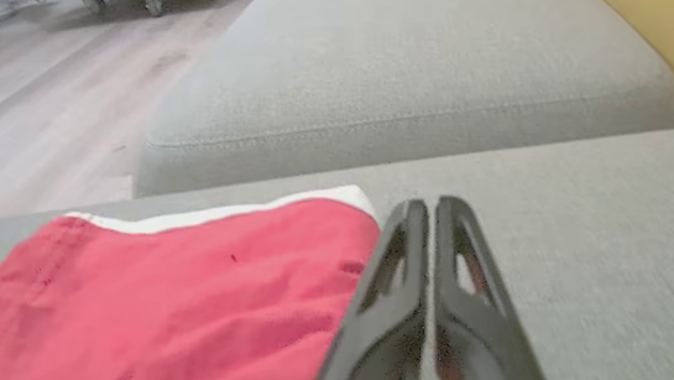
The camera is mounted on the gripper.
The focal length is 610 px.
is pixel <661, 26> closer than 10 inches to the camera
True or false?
False.

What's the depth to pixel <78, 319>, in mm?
Depth: 244 millimetres.

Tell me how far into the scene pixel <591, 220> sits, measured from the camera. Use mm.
It's 297 millimetres away.

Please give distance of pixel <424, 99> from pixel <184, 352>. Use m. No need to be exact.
They're about 0.40 metres apart.

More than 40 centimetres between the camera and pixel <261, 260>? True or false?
False.

